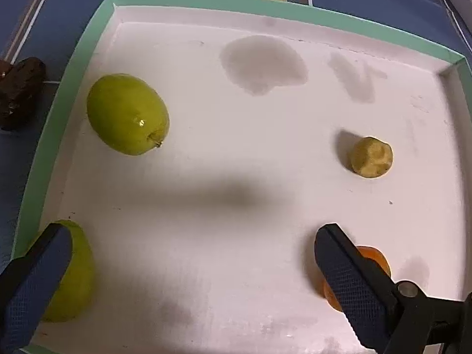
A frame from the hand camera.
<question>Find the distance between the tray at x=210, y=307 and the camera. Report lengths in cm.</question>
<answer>13.7</answer>
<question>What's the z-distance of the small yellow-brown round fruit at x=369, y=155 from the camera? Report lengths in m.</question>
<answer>0.143</answer>
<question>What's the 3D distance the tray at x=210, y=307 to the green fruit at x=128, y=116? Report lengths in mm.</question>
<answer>106</answer>
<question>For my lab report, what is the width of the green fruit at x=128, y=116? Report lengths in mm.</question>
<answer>48</answer>
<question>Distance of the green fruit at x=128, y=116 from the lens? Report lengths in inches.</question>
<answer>5.6</answer>
